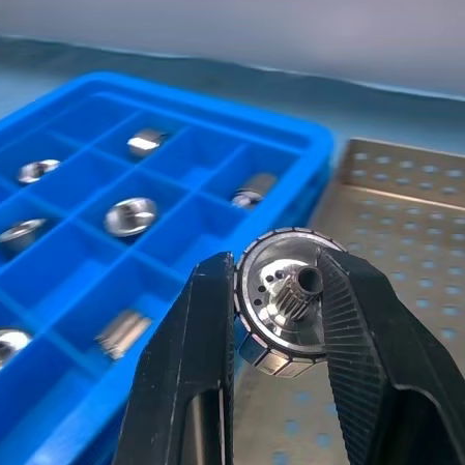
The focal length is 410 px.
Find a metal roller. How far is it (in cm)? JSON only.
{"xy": [285, 300], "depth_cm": 9.7}
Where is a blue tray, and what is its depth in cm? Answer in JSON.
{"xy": [100, 281], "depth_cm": 21.9}
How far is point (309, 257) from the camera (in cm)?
10.6
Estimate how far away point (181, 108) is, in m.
0.315
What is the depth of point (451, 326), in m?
0.231
